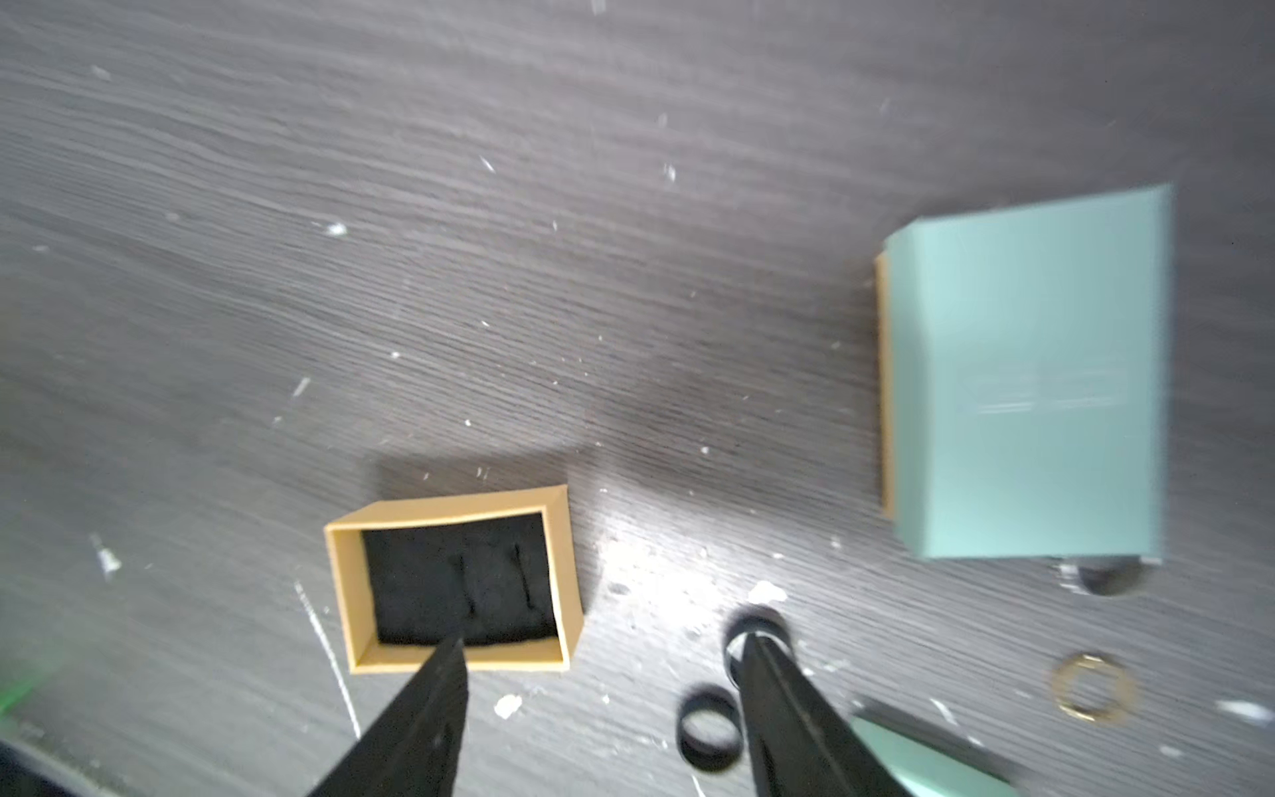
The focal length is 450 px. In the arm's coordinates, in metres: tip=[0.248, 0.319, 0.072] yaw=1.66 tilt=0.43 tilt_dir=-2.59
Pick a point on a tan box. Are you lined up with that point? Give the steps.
Tan box: pixel (542, 654)
Spot straight below the gripper: (655, 545)
Error right in the image ≈ -0.032 m
Error up in the image ≈ -0.027 m
Image right, in the arm's axes = (cos(yaw), sin(yaw)) = (cos(1.66), sin(1.66)) = (-0.089, 0.996)
Image up, in the arm's axes = (-sin(yaw), cos(yaw)) = (-0.996, -0.089)
Move = error right · image right + error up · image up = -0.032 · (-0.089, 0.996) + (-0.027) · (-0.996, -0.089) = (0.030, -0.029) m
Target = tip + move = (0.248, 0.319) + (0.030, -0.029) = (0.278, 0.290) m
Length of the move = √(0.030² + (-0.029)²) = 0.042 m
Lined up (within 0.02 m)? 0.042 ≥ 0.02, so no
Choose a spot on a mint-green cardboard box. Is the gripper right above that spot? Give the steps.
Mint-green cardboard box: pixel (1020, 297)
Spot straight below the gripper: (655, 545)
Error right in the image ≈ 0.088 m
Error up in the image ≈ 0.073 m
Image right, in the arm's axes = (cos(yaw), sin(yaw)) = (cos(1.66), sin(1.66)) = (-0.089, 0.996)
Image up, in the arm's axes = (-sin(yaw), cos(yaw)) = (-0.996, -0.089)
Move = error right · image right + error up · image up = 0.088 · (-0.089, 0.996) + 0.073 · (-0.996, -0.089) = (-0.081, 0.081) m
Target = tip + move = (0.248, 0.319) + (-0.081, 0.081) = (0.167, 0.400) m
Length of the move = √((-0.081)² + 0.081²) = 0.115 m
Lined up (within 0.02 m)? 0.115 ≥ 0.02, so no
